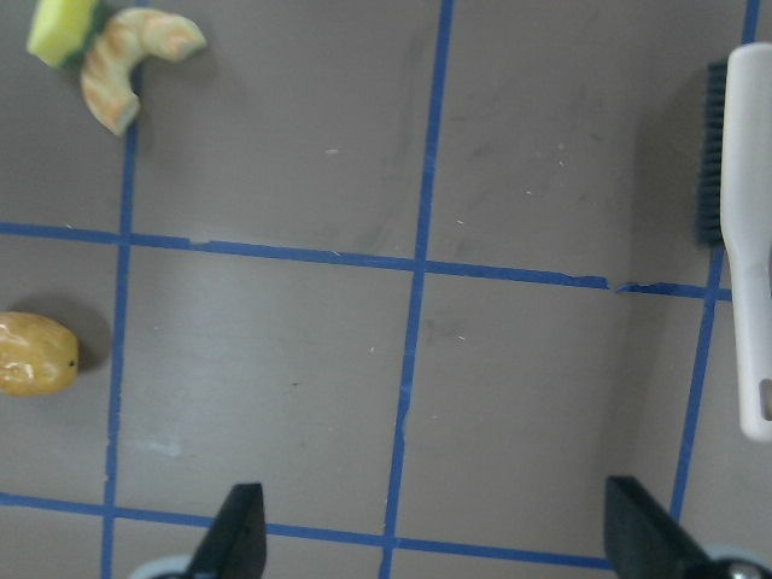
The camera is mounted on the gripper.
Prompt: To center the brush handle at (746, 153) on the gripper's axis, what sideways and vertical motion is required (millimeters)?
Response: 234 millimeters to the right, 129 millimeters up

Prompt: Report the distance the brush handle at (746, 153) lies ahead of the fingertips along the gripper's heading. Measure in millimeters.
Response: 244 millimeters

